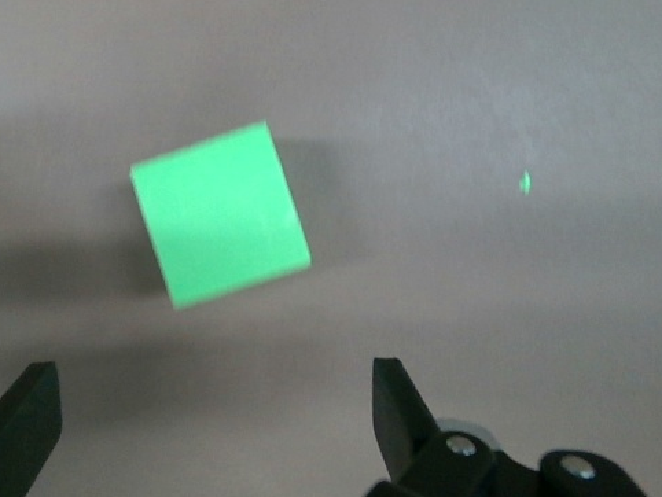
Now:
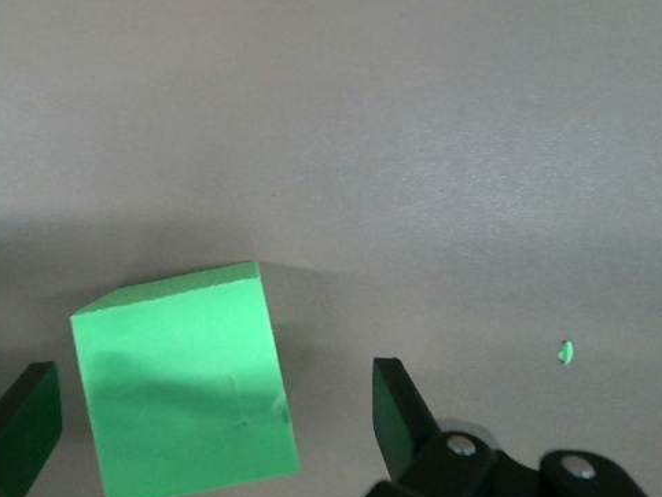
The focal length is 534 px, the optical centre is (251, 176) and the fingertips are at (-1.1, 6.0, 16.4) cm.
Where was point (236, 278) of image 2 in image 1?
[251, 130]
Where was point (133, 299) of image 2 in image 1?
[175, 154]
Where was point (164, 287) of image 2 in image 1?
[196, 144]
